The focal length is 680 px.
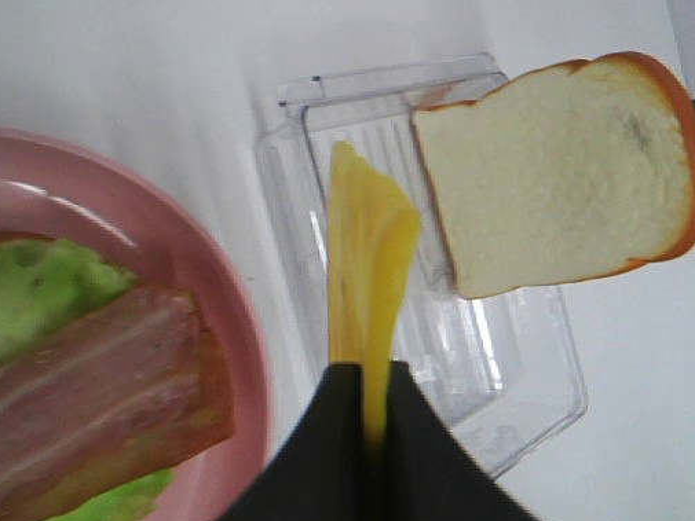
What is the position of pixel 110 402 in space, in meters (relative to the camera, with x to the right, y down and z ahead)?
(-0.081, 0.048, 0.237)

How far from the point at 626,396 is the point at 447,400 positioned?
0.173m

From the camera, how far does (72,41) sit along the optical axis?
267 millimetres

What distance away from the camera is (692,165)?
275mm

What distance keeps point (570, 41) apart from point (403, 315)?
235 millimetres

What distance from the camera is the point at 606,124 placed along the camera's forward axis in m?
0.292

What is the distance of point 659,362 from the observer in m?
0.499

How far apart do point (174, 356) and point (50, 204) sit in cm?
7.1

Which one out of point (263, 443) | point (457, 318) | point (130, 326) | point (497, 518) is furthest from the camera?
point (457, 318)

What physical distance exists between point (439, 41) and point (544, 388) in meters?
0.209

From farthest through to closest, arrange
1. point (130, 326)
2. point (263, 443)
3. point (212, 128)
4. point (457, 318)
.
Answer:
point (457, 318) → point (212, 128) → point (263, 443) → point (130, 326)

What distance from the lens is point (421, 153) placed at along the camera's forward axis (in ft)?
1.202

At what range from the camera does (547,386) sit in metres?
0.398

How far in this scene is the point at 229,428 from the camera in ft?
0.855

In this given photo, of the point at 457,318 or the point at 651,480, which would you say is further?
the point at 651,480

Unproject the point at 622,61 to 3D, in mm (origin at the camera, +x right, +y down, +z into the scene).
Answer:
(117, -85, 285)

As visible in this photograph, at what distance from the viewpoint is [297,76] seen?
1.071ft

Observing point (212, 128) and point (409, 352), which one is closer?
point (212, 128)

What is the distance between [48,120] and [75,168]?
0.032 metres

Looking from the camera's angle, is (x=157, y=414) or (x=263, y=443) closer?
(x=157, y=414)

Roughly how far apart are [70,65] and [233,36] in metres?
0.074

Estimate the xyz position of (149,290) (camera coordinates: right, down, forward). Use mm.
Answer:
(-71, 11, 246)

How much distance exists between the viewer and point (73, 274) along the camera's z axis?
0.236 m
